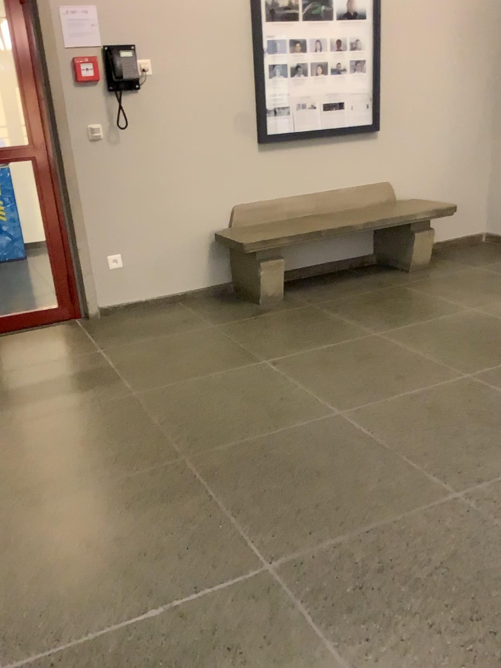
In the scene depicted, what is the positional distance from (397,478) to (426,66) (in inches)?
145

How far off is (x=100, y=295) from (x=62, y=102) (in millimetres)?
1196

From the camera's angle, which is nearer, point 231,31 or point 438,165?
point 231,31

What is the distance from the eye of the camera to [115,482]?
2225mm

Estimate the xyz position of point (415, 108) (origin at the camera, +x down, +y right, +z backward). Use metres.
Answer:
(-1.70, 1.24, -4.75)

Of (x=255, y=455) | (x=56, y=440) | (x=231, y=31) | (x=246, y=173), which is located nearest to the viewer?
(x=255, y=455)

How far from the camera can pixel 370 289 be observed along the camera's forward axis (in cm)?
428

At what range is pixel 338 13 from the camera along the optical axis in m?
4.25

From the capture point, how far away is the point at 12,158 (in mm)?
3678

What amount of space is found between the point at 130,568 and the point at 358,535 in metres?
0.67

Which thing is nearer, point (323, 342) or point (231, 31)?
point (323, 342)

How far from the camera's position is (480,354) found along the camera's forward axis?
3.05 metres

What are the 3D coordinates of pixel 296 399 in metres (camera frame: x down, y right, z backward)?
(0.29, 0.20, -2.77)

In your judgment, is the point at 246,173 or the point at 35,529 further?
the point at 246,173

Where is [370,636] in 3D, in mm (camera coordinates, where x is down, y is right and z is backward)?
(723, 287, -1511)

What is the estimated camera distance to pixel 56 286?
3.97m

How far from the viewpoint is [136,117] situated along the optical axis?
3.87m

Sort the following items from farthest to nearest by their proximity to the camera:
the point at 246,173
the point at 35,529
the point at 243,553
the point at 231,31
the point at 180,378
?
the point at 246,173
the point at 231,31
the point at 180,378
the point at 35,529
the point at 243,553

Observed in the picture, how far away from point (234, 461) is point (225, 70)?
9.12ft

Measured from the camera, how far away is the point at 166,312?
13.4 feet

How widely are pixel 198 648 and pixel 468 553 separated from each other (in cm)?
79

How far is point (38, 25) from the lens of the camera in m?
3.50

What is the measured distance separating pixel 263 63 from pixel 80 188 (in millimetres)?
1459
